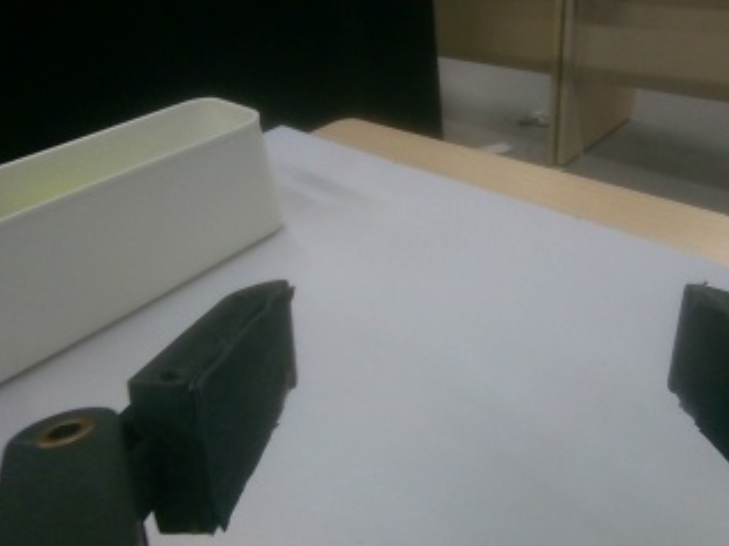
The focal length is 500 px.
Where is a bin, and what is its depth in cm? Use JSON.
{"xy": [115, 240], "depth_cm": 31.5}
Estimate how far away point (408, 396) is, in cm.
27.1
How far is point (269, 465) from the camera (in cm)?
24.6
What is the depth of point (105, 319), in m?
0.331
